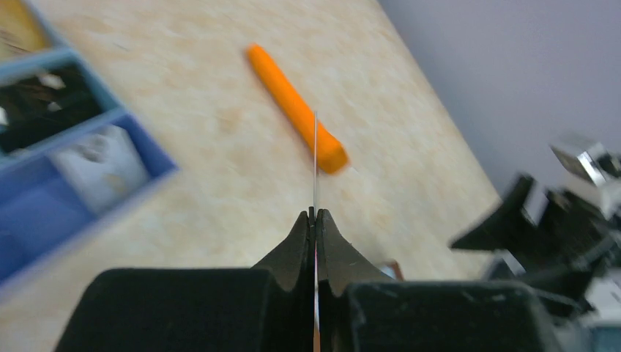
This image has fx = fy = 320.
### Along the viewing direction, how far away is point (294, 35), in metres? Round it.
0.58

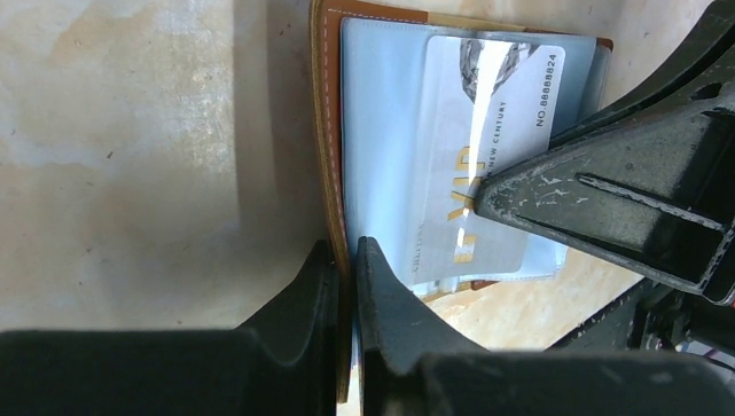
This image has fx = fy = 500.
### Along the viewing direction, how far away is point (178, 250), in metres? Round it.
0.12

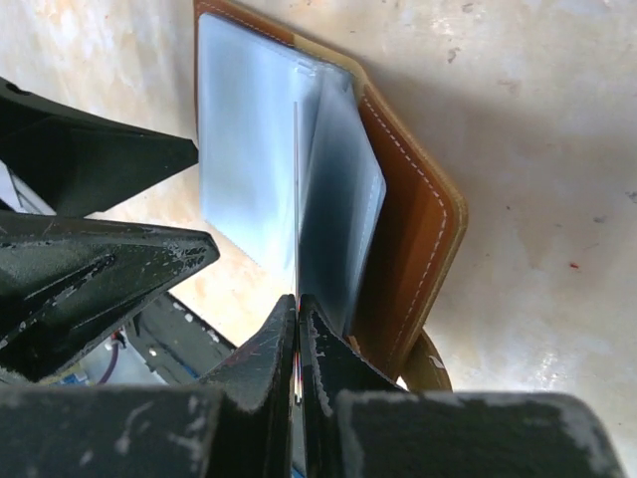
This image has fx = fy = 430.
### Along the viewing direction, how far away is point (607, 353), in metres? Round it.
0.11

